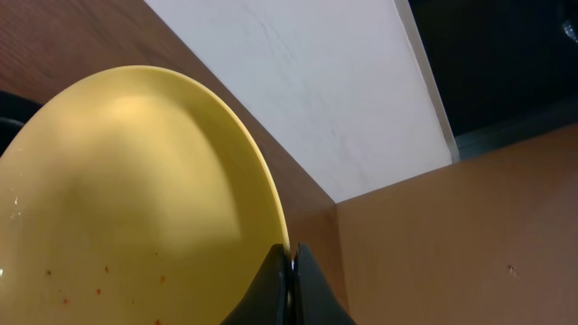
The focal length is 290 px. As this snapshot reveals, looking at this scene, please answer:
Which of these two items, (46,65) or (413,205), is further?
(413,205)

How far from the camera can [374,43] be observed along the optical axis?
558 mm

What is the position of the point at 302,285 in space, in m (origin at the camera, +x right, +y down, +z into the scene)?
(0.004, 0.028, 0.066)

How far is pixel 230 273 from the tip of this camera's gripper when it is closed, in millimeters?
27

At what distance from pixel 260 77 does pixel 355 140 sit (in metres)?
0.298

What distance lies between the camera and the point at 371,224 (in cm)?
83.3

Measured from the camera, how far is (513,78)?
2.235 feet

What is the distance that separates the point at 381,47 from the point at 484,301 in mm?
559

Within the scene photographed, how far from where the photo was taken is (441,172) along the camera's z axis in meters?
0.811

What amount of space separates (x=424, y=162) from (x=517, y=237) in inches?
10.68

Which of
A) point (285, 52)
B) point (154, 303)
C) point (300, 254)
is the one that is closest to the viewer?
point (300, 254)

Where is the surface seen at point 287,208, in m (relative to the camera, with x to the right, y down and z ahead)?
(0.003, 0.107, 0.656)

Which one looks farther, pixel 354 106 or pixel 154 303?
pixel 354 106

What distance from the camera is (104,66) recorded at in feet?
1.234

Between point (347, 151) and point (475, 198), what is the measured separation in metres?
0.336

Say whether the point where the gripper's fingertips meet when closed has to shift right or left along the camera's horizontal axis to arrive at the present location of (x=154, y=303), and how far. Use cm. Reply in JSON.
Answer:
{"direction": "left", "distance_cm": 5.3}

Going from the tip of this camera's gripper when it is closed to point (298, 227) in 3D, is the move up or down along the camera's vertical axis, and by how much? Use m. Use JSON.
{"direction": "down", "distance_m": 0.114}

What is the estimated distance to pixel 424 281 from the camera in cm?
67.9

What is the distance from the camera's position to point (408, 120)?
701 mm

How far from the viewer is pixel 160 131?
0.124 m

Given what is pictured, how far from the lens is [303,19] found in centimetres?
50.8

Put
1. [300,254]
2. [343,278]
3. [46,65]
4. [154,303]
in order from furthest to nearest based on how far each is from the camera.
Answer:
[343,278], [46,65], [154,303], [300,254]

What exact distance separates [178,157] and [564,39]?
847mm

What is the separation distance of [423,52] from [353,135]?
0.240m

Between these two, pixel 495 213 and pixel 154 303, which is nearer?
pixel 154 303

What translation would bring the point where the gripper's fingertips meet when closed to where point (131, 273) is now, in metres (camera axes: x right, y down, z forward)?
(-0.065, 0.012, 0.027)

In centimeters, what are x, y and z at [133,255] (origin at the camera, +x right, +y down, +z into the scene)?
(-6.4, 3.9, 12.2)
